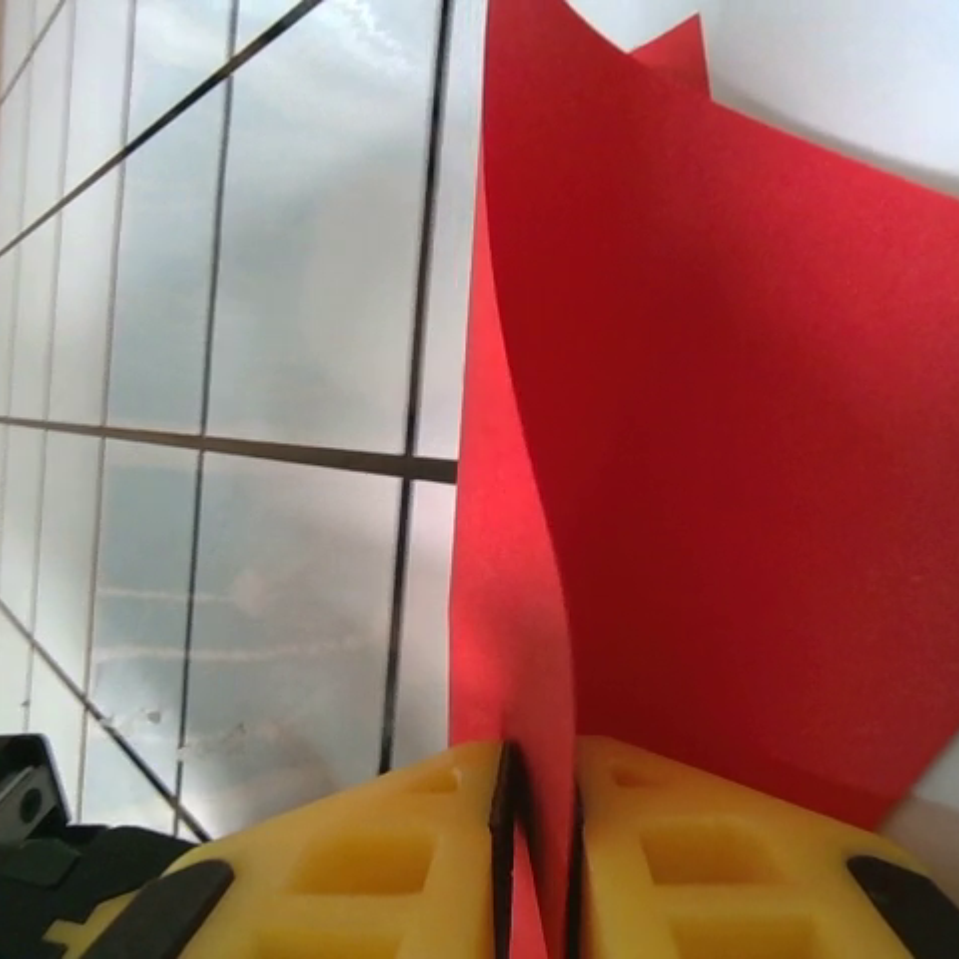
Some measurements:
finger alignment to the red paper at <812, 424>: right: 3 cm, up: 4 cm
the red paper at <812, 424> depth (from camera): 8 cm
